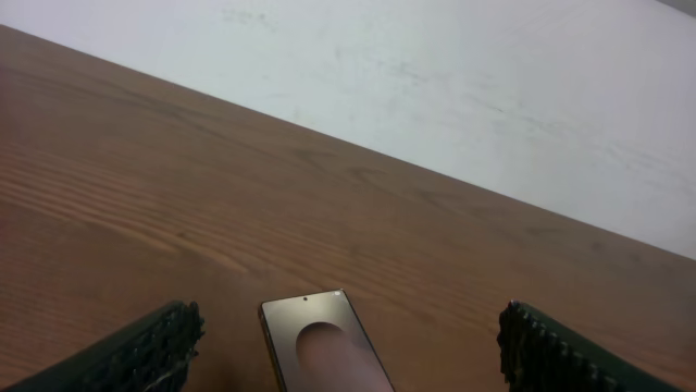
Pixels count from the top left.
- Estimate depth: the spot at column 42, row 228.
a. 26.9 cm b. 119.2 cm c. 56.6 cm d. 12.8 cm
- a
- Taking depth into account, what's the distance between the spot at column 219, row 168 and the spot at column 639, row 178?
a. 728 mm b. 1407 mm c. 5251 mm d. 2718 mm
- a
